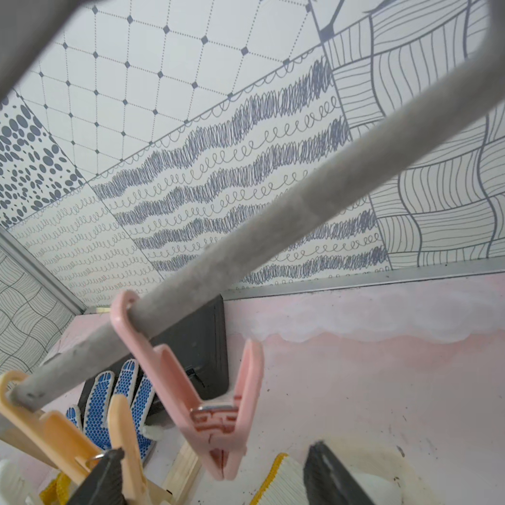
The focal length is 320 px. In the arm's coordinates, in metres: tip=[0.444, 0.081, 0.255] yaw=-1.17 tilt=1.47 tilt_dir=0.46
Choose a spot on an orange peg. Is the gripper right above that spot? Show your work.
Orange peg: pixel (54, 437)
Where the gripper would land: below the image
Gap right in the image ≈ -0.063 m
Gap up in the image ≈ 0.019 m
Image right, in the arm's axes = (cos(yaw), sin(yaw)) = (cos(-1.17), sin(-1.17)) = (0.390, -0.921)
Image up, in the arm's axes = (-sin(yaw), cos(yaw)) = (0.921, 0.390)
Move = gap right × image right + gap up × image up = -0.063 × (0.390, -0.921) + 0.019 × (0.921, 0.390) = (-0.007, 0.065) m
Target = tip + move = (0.444, 0.081) + (-0.007, 0.065) = (0.437, 0.146) m
Distance to move = √((-0.007)² + 0.065²) = 0.065 m
Lined up (within 0.02 m)? 0.065 ≥ 0.02, so no
